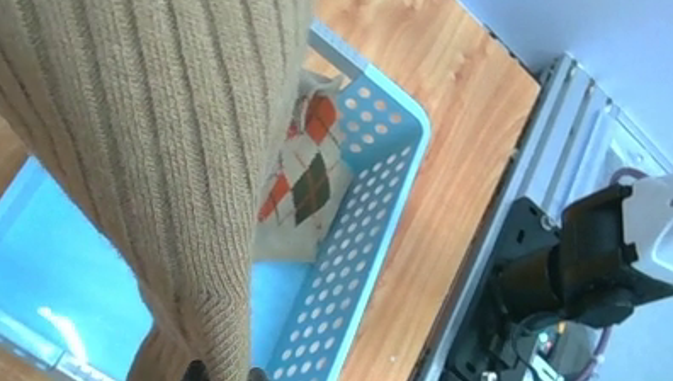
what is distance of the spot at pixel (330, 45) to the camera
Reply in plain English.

Maybe 51.8 cm.

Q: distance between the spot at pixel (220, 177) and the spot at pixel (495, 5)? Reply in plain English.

roughly 78.3 cm

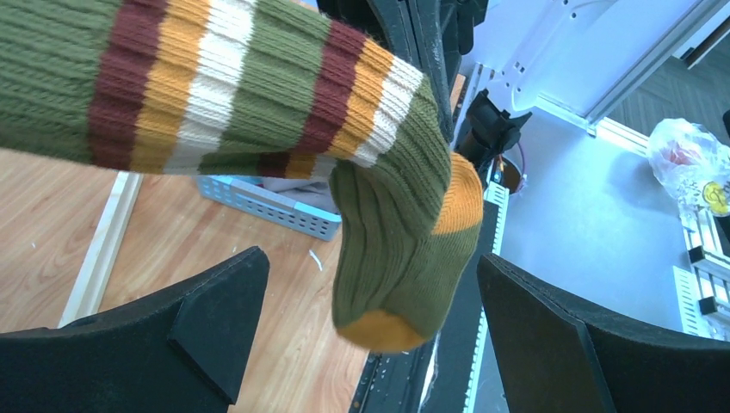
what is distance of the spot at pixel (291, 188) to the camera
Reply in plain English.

Maybe 49.3 cm.

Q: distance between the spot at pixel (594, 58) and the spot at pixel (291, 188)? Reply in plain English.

roughly 68.3 cm

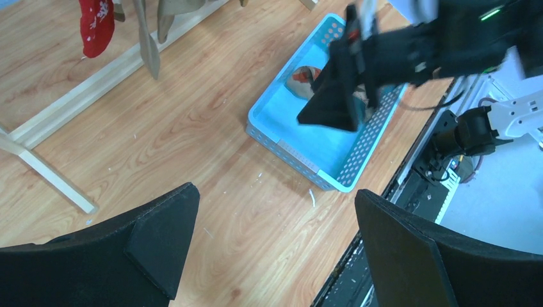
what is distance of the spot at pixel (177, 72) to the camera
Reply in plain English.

Maybe 50.2 cm.

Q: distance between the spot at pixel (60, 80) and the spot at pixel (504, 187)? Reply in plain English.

roughly 95.7 cm

